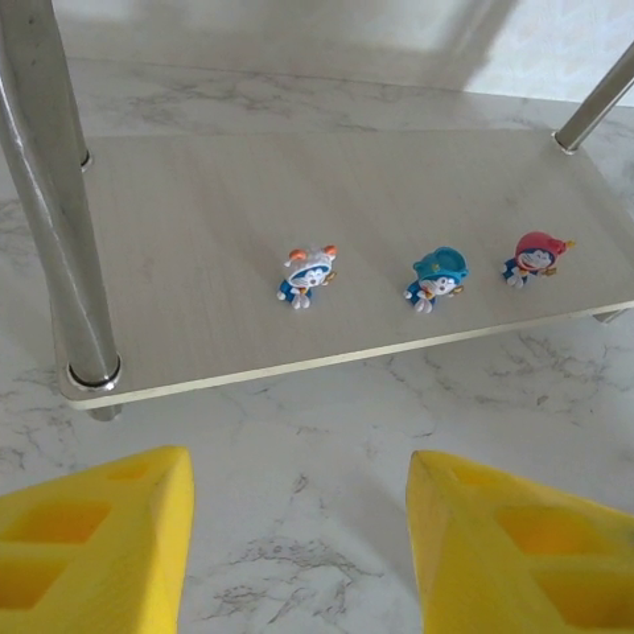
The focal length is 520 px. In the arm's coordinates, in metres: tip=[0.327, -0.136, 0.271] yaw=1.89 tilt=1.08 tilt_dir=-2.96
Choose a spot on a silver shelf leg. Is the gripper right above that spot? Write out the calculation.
Silver shelf leg: pixel (11, 36)
Spot straight below the gripper: (193, 576)
Offset right in the image: about -0.072 m
Offset up in the image: about 0.088 m
Image right, in the arm's axes = (cos(yaw), sin(yaw)) = (cos(1.89), sin(1.89)) = (-0.314, 0.949)
Image up, in the arm's axes = (-sin(yaw), cos(yaw)) = (-0.949, -0.314)
Move = offset right * image right + offset up * image up = -0.072 * (-0.314, 0.949) + 0.088 * (-0.949, -0.314) = (-0.061, -0.096) m
Target = tip + move = (0.327, -0.136) + (-0.061, -0.096) = (0.266, -0.232) m
Length of the move = sqrt((-0.061)^2 + (-0.096)^2) = 0.114 m
Lined up (within 0.02 m)? 0.114 >= 0.02, so no
